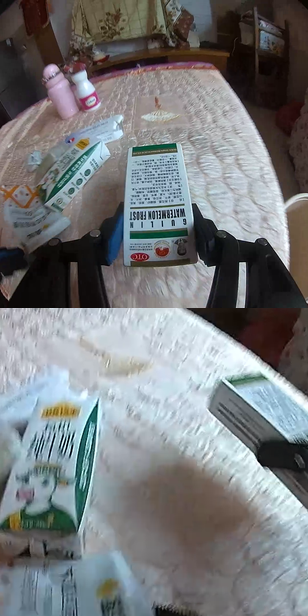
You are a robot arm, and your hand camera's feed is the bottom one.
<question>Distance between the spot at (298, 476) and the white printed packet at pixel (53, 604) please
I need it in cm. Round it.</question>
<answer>My estimate is 15 cm.</answer>
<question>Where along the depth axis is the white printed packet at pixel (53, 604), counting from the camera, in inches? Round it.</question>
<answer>Around 6 in.</answer>
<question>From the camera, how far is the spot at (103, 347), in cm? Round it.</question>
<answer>Approximately 40 cm.</answer>
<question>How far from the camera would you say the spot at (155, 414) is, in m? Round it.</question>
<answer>Close to 0.31 m.</answer>
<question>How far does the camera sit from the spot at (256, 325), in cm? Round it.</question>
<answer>It's about 133 cm away.</answer>
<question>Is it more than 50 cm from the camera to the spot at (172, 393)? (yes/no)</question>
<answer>No</answer>
